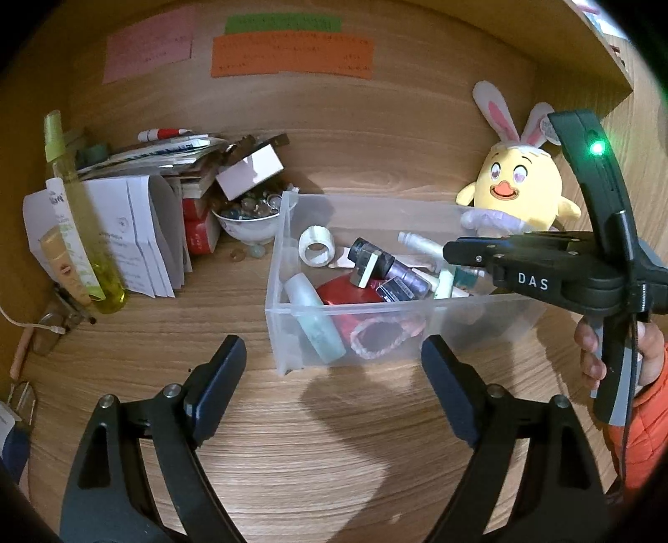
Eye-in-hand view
What's the range from the camera to the yellow chick plush @ (518, 192)? A rough figure will do.
Answer:
roughly 275 millimeters
Now find how far the yellow chick plush @ (518, 192) is from the point at (254, 132). A rough figure will do.
Answer:
roughly 367 millimeters
Find the distance between the point at (527, 188) and the point at (470, 166). A rough figure will do.
Answer:
roughly 132 millimeters
What distance separates the point at (254, 132) from the camera? A rough figure will do.
Answer:
roughly 294 millimeters
Work out how much farther the point at (360, 178) lies from the camera than the point at (411, 282) does. A rough figure will do.
Answer:
roughly 123 millimeters
Which of the point at (470, 166) and the point at (527, 188) is the camera farther from?
Answer:
the point at (470, 166)
For the point at (430, 389) and the point at (368, 134), whose distance to the camera is larger?
Answer:
the point at (368, 134)
